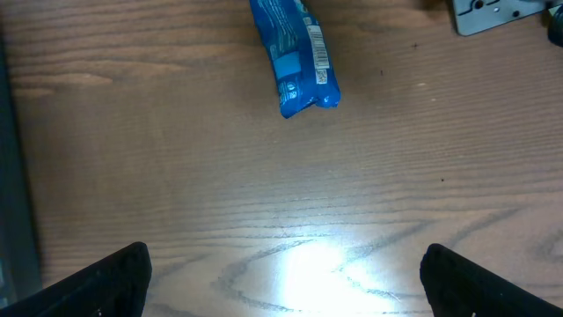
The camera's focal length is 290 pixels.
Query: Shift the hand to face the blue packet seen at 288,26: how much over and up or down in centimeters?
Result: right by 0.4 centimeters, then up by 6.7 centimeters
Query: If the end effector travels 9 centimeters straight along where it's pointed, does it stop short of the barcode seen at 315,34? Return a boolean.
Result: true
Query: Find the gripper-frame vertical offset from the pointing axis to the barcode seen at 315,34. Answer in centimeters.
Result: up by 6.1 centimeters
Query: How far laterally do the gripper fingers have to travel to be aligned with the barcode seen at 315,34 in centimeters?
Result: right by 2.6 centimeters
Query: What is the projected distance from the fingertips to the blue packet along the approach direction in centimeters?
Result: 18.6 centimeters
